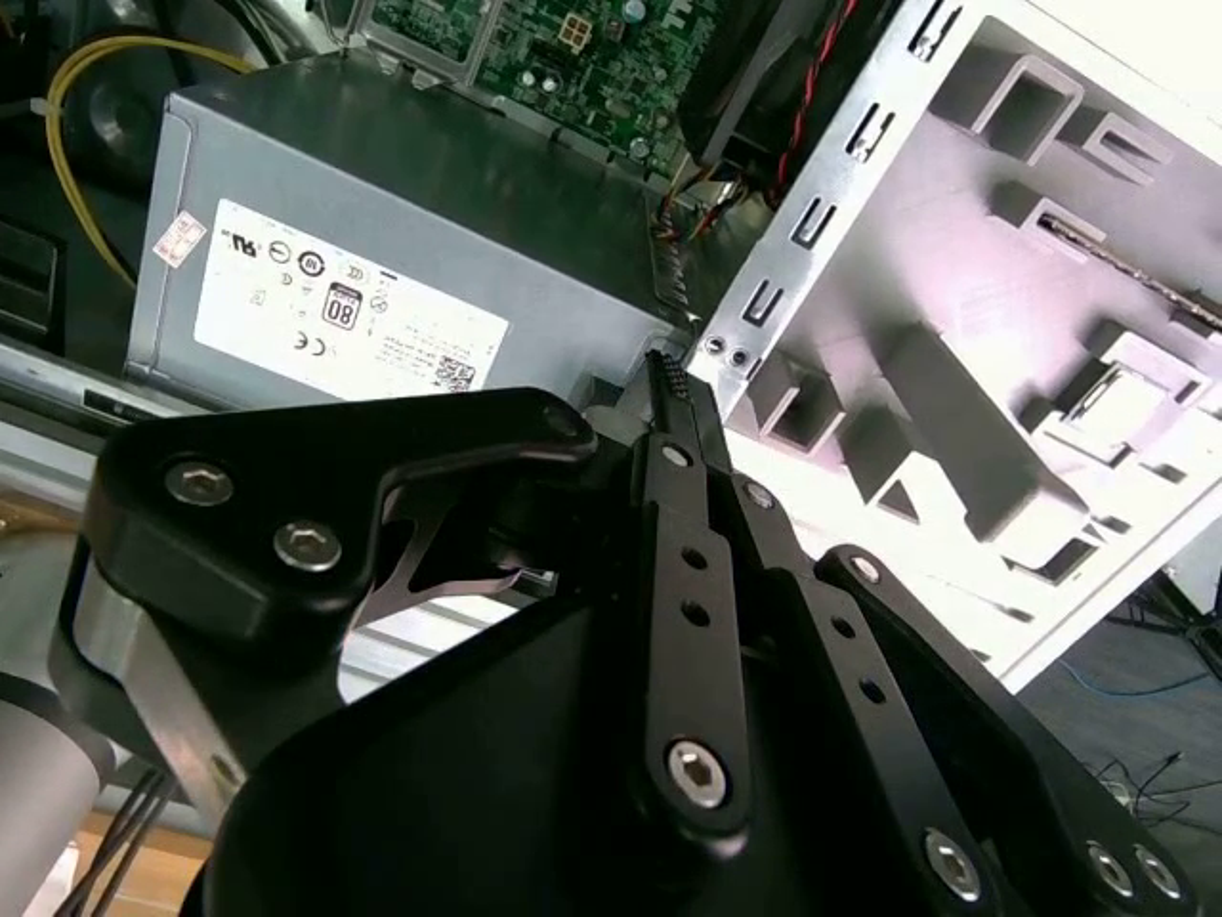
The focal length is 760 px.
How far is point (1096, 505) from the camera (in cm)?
42.8
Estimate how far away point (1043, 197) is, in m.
0.307
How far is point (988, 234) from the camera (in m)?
0.339
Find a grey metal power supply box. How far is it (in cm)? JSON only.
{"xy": [375, 239], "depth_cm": 19.2}
